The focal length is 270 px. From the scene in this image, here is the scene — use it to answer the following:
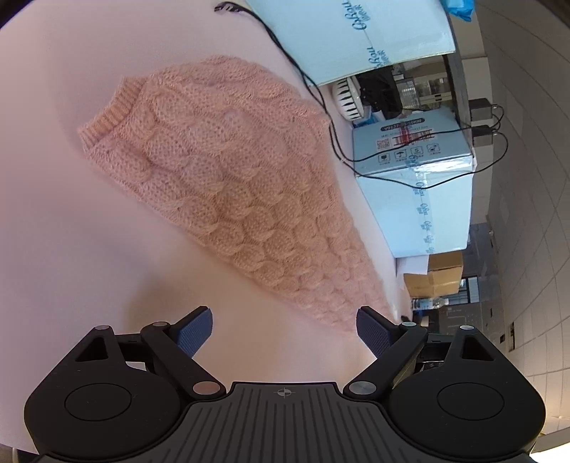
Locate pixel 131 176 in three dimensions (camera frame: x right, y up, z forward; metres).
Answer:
(-0.091, 0.041, 0.134)

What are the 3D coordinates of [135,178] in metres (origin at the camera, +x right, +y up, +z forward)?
(-0.089, 0.040, 0.136)

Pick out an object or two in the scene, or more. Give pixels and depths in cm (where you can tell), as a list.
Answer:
- pink cable-knit sweater [228,171]
- pale pink table [63,249]: 9.8 cm

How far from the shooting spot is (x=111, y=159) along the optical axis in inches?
4.81

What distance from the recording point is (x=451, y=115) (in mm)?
485

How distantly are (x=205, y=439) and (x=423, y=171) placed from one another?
1.954 ft

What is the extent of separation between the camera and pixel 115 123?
12.1cm

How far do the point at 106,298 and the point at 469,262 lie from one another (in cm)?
639.5

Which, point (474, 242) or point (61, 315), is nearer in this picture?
point (61, 315)

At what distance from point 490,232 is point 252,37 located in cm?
631.6

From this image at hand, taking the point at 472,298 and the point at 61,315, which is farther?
the point at 472,298

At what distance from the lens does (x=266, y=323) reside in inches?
9.26

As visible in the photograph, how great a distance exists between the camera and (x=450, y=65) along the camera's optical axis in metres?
0.351

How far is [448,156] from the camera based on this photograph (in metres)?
0.457

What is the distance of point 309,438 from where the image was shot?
43 millimetres

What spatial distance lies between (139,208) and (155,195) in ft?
0.044

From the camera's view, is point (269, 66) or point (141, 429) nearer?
point (141, 429)

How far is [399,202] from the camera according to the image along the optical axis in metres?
0.618
